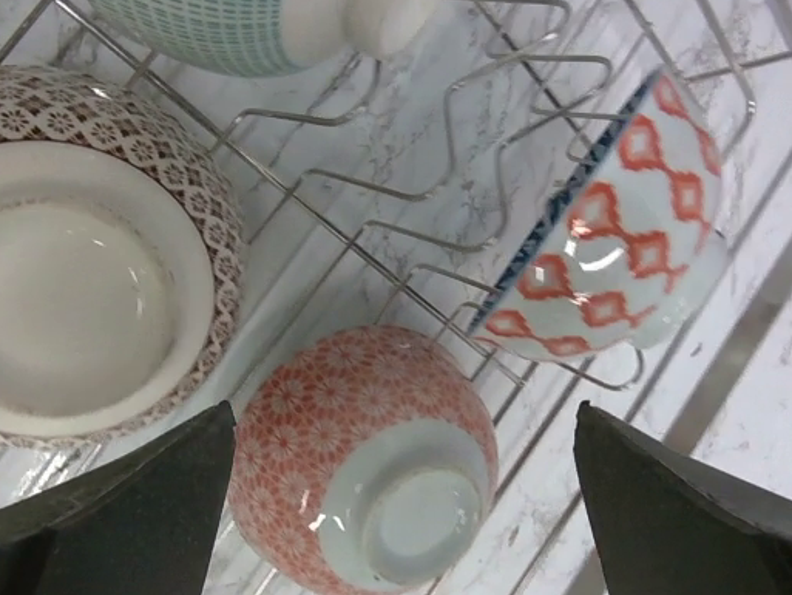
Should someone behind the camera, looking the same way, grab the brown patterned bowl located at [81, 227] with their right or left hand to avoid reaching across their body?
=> left
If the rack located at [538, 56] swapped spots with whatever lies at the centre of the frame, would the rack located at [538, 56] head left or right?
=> left
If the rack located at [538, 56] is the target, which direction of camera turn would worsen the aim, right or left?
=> left
